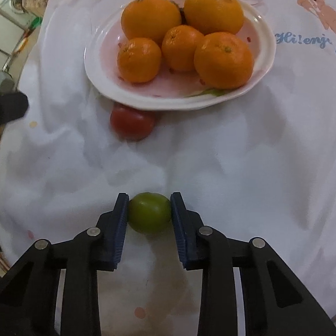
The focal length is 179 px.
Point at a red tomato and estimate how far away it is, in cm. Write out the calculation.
Position in the image: (132, 122)
Opposite edges: (110, 118), (153, 130)
Size in pixels = √((153 - 110)² + (130 - 118)²) = 45 px
Physical size ≈ 3.7 cm
Distance from the camera = focal length · physical size / size in pixels = 179 · 3.7 / 45 = 14.7 cm
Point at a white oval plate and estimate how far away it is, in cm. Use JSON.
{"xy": [263, 33], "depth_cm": 11.7}
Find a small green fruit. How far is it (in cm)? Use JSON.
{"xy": [149, 212], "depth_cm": 11.0}
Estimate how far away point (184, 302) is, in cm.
9.4
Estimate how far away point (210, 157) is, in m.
0.13
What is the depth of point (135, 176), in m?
0.14
